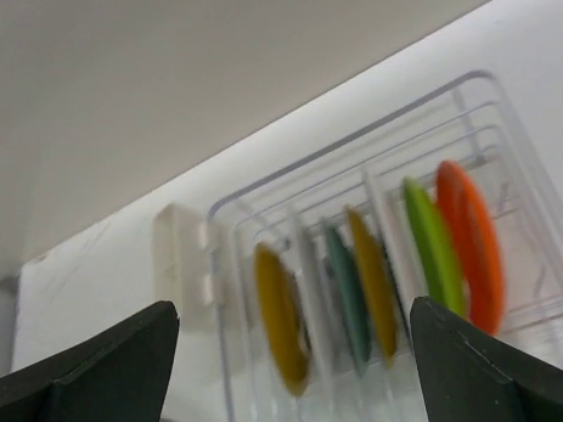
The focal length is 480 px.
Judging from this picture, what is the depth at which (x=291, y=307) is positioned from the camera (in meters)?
0.399

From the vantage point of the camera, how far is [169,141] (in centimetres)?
67.9

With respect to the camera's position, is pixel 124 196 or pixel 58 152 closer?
pixel 58 152

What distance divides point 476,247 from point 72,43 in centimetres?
46.0

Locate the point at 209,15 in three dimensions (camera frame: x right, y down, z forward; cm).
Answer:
(-7.6, -20.8, 53.2)

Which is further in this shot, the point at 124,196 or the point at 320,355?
the point at 124,196

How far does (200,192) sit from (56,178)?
206mm

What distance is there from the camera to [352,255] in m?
0.373

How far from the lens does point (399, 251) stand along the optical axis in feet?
1.076

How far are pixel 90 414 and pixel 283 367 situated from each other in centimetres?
31.7

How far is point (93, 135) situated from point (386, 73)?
386 mm

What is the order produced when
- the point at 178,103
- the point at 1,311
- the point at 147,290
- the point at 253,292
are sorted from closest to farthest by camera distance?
the point at 253,292
the point at 178,103
the point at 147,290
the point at 1,311

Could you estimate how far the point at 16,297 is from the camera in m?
0.855

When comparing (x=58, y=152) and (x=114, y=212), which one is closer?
(x=58, y=152)

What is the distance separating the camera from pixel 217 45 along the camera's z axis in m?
0.563

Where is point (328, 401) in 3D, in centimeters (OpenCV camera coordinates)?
(4.8, 19.3, 47.1)

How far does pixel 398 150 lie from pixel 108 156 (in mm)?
396

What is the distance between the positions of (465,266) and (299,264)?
0.126m

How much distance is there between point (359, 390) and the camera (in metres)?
0.461

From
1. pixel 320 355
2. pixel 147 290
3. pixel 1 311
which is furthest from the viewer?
pixel 1 311

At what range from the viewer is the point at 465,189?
353 millimetres

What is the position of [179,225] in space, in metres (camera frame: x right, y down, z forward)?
(-0.097, 0.015, 0.468)

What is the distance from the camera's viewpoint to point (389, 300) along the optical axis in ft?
1.137
